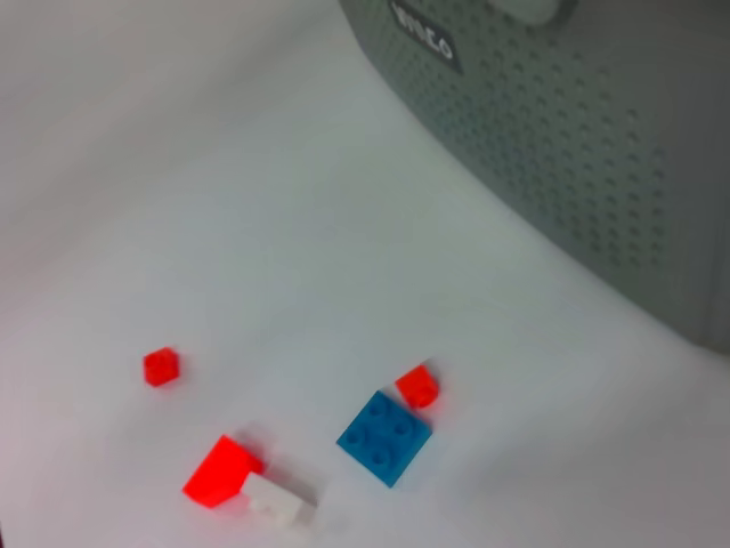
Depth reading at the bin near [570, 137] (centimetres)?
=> 23.9 cm.
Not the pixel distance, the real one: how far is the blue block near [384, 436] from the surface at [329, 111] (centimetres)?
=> 22.4 cm.
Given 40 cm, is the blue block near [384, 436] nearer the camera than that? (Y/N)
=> Y.
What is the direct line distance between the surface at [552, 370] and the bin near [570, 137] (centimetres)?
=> 11.4 cm.
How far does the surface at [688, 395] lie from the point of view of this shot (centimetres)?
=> 28.4 cm.
